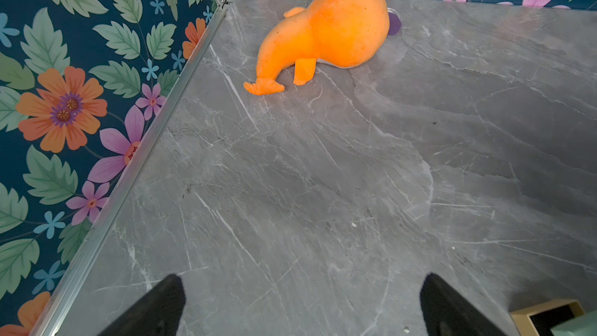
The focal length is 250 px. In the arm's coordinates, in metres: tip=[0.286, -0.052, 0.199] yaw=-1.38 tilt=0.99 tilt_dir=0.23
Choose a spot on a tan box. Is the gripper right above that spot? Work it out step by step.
Tan box: at (535, 320)
Going straight down, the gripper lands at: (318, 293)
Error right in the image ≈ 0.194 m
Error up in the image ≈ -0.021 m
Image right, in the arm's axes = (cos(yaw), sin(yaw)) = (cos(-1.38), sin(-1.38)) = (0.190, -0.982)
Image up, in the arm's axes = (-sin(yaw), cos(yaw)) = (0.982, 0.190)
Move = error right · image right + error up · image up = 0.194 · (0.190, -0.982) + (-0.021) · (0.982, 0.190) = (0.016, -0.194) m
Target = tip + move = (0.286, -0.052) + (0.016, -0.194) = (0.302, -0.246) m
Distance to move = √(0.016² + (-0.194)²) = 0.195 m
Lined up (within 0.02 m)? 0.195 ≥ 0.02, so no
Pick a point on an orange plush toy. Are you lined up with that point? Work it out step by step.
Orange plush toy: at (335, 32)
Going straight down, the gripper lands at: (318, 293)
Error right in the image ≈ 0.033 m
Error up in the image ≈ 0.281 m
Image right, in the arm's axes = (cos(yaw), sin(yaw)) = (cos(-1.38), sin(-1.38)) = (0.190, -0.982)
Image up, in the arm's axes = (-sin(yaw), cos(yaw)) = (0.982, 0.190)
Move = error right · image right + error up · image up = 0.033 · (0.190, -0.982) + 0.281 · (0.982, 0.190) = (0.282, 0.021) m
Target = tip + move = (0.286, -0.052) + (0.282, 0.021) = (0.568, -0.031) m
Distance to move = √(0.282² + 0.021²) = 0.283 m
Lined up (within 0.02 m)? 0.283 ≥ 0.02, so no
